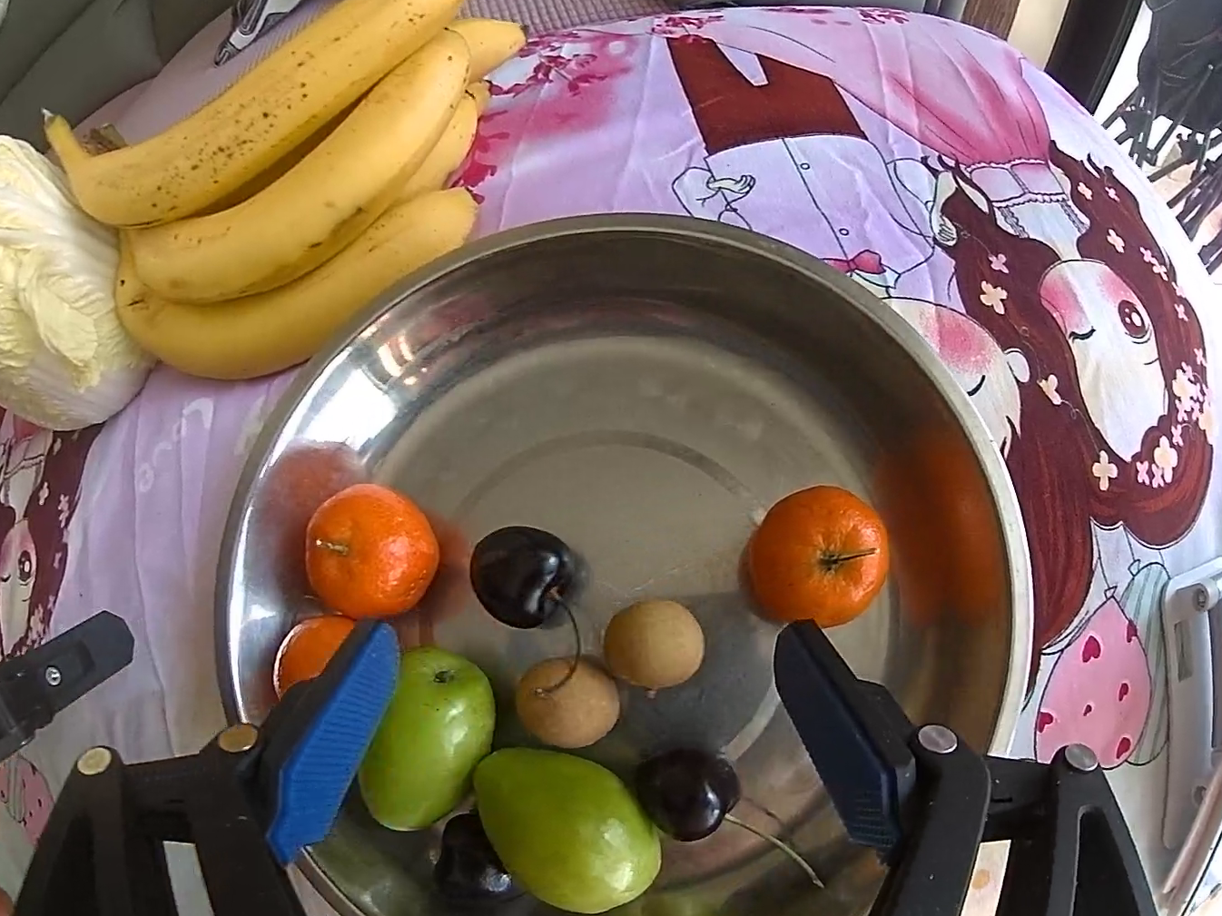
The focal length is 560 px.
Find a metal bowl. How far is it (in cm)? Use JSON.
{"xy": [624, 385], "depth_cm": 17.6}
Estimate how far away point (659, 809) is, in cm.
12.0
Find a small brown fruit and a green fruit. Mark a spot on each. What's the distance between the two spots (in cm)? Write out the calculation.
Small brown fruit: at (654, 639), depth ≈ 13.3 cm
Green fruit: at (573, 836), depth ≈ 11.0 cm
Offset in the image plane ≈ 4.8 cm
Depth offset = 13.3 - 11.0 = 2.3 cm
Total distance = sqrt(offset in the image plane^2 + depth offset^2) = sqrt(4.8^2 + 2.3^2) = 5.3 cm
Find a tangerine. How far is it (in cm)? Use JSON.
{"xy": [821, 549], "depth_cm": 12.5}
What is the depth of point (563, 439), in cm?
17.6
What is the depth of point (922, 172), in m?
0.186
